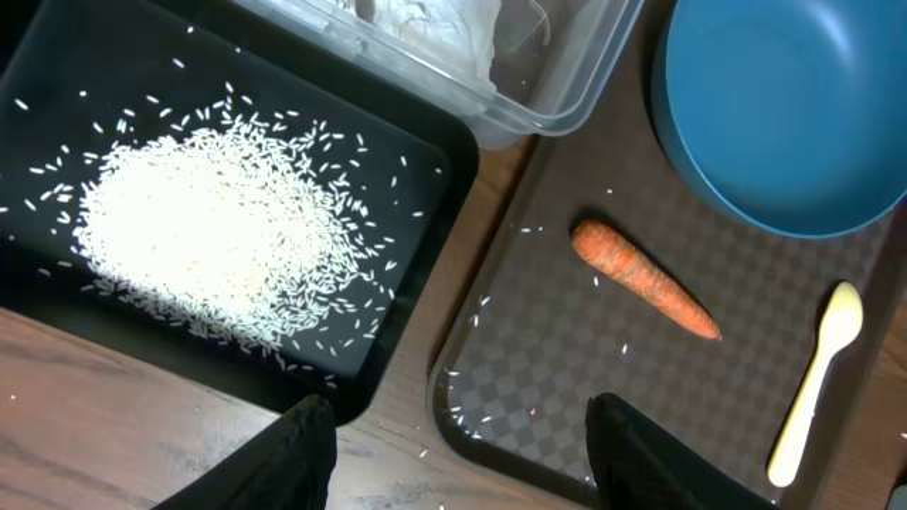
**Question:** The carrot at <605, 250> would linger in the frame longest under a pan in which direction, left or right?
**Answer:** right

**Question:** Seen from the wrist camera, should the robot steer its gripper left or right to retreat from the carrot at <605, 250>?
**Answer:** left

